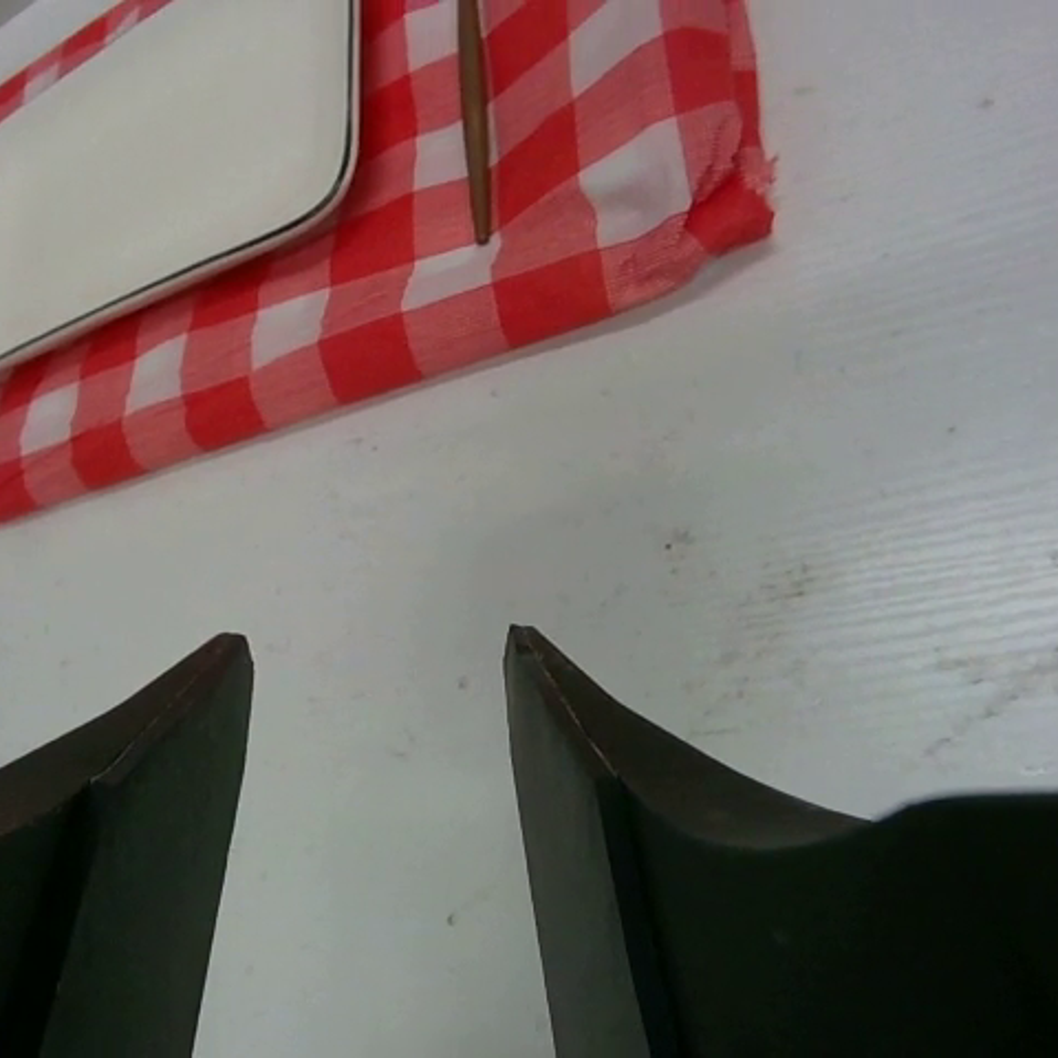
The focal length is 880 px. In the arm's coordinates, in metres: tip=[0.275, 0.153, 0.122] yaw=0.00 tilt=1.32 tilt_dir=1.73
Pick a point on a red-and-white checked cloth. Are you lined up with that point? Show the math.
Red-and-white checked cloth: pixel (631, 175)
Going straight down, the gripper lands at: (598, 732)
Gap right in the picture ≈ 0.037 m
Gap up in the picture ≈ 0.144 m
Picture right, in the arm's axes = (cos(yaw), sin(yaw)) = (cos(0.00), sin(0.00)) = (1.000, 0.000)
Picture up, in the arm's axes = (-sin(yaw), cos(yaw)) = (0.000, 1.000)
Move = gap right × picture right + gap up × picture up = 0.037 × (1.000, 0.000) + 0.144 × (0.000, 1.000) = (0.037, 0.144) m
Goal = tip + move = (0.275, 0.153) + (0.037, 0.144) = (0.312, 0.297) m
Length of the move = √(0.037² + 0.144²) = 0.149 m
Lined up (within 0.02 m)? 0.149 ≥ 0.02, so no
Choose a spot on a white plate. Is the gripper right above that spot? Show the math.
White plate: pixel (199, 142)
Going straight down, the gripper lands at: (598, 732)
Gap right in the picture ≈ -0.139 m
Gap up in the picture ≈ 0.258 m
Picture right, in the arm's axes = (cos(yaw), sin(yaw)) = (cos(0.00), sin(0.00)) = (1.000, 0.000)
Picture up, in the arm's axes = (-sin(yaw), cos(yaw)) = (0.000, 1.000)
Move = gap right × picture right + gap up × picture up = -0.139 × (1.000, 0.000) + 0.258 × (0.000, 1.000) = (-0.139, 0.258) m
Goal = tip + move = (0.275, 0.153) + (-0.139, 0.258) = (0.136, 0.411) m
Length of the move = √((-0.139)² + 0.258²) = 0.293 m
Lined up (within 0.02 m)? 0.293 ≥ 0.02, so no
